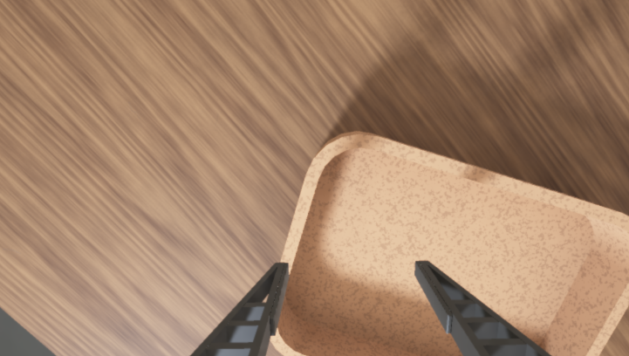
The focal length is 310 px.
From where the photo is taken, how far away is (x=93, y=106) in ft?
0.54

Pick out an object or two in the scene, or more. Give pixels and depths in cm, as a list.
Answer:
- tray (468,237): 15.9 cm

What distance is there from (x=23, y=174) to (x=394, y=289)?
0.689 feet

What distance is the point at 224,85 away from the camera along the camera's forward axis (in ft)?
0.52

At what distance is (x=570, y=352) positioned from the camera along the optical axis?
14.9 centimetres

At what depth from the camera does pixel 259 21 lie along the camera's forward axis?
151mm

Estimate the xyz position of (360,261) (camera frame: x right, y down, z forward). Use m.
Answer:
(0.026, 0.045, 0.166)

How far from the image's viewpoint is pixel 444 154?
155 mm

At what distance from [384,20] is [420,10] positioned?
17mm

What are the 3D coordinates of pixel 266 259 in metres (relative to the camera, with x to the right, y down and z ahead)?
(-0.026, 0.046, 0.174)

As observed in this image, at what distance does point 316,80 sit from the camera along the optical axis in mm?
154

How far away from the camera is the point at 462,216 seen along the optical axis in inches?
6.19

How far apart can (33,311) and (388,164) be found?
0.23 metres

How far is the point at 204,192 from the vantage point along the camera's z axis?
0.17m

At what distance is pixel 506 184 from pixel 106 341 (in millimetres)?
237
